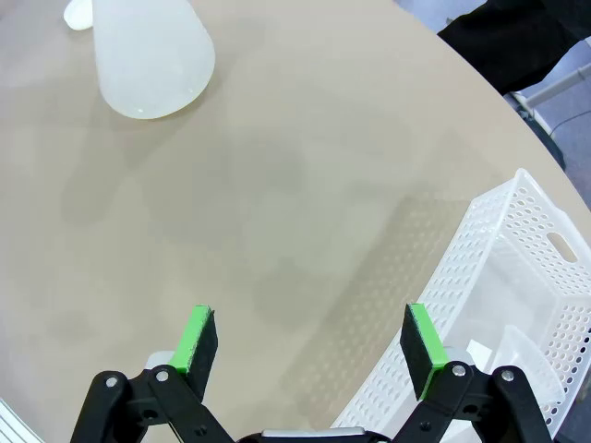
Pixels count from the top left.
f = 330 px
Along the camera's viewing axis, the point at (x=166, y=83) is 21.9 cm out.
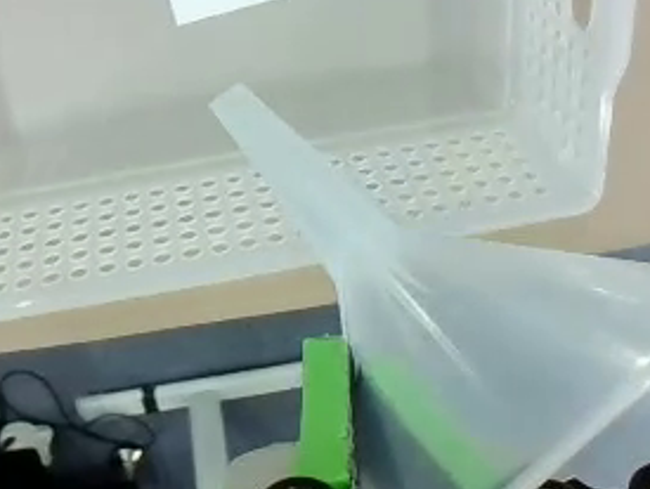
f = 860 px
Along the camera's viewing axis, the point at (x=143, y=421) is 165.0 cm out.
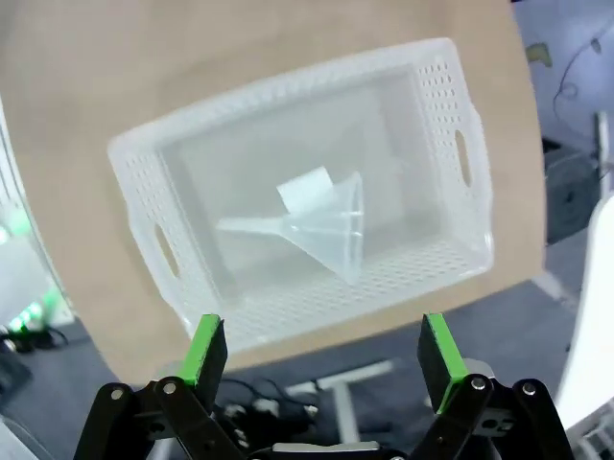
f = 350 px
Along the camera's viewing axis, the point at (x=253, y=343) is 30.0 cm out.
